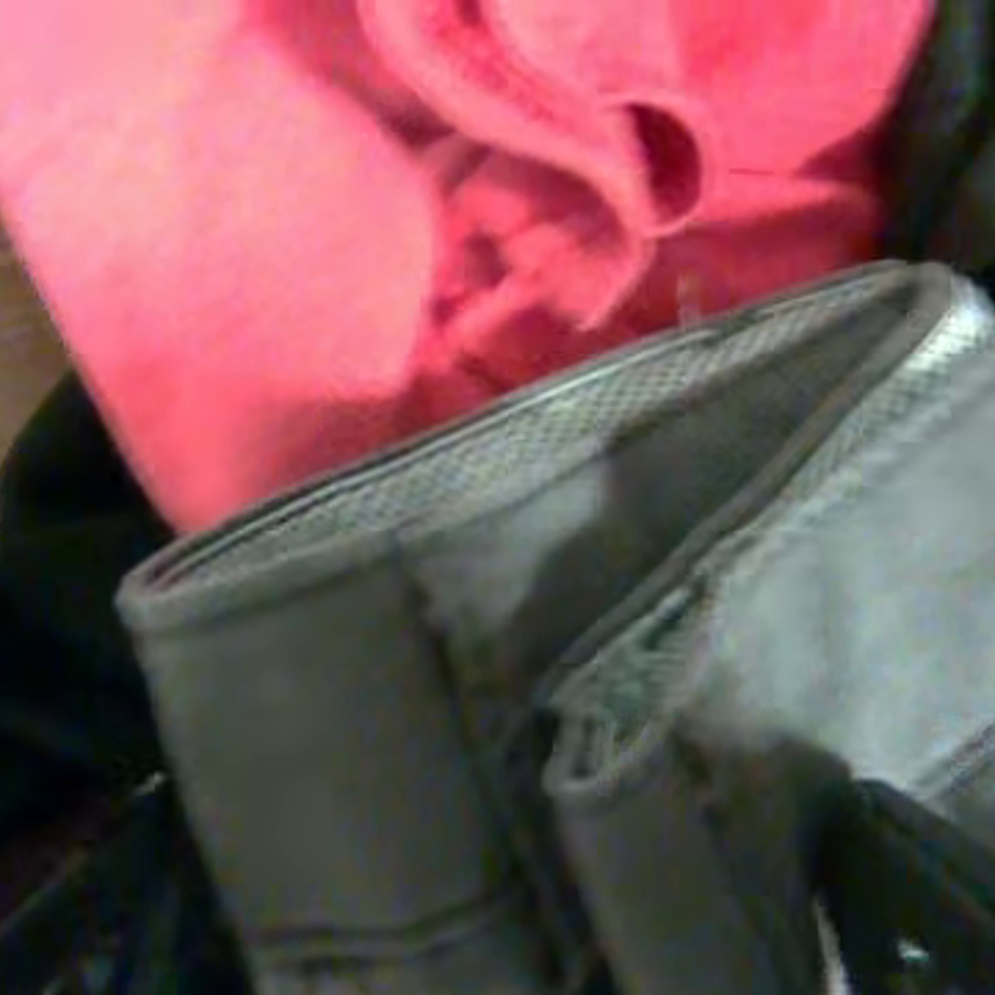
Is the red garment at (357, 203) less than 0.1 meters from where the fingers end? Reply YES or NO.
YES
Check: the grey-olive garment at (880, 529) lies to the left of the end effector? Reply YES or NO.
NO
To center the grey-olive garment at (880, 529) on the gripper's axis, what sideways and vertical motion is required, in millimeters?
right: 39, up: 29
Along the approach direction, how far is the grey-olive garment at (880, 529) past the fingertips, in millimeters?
11
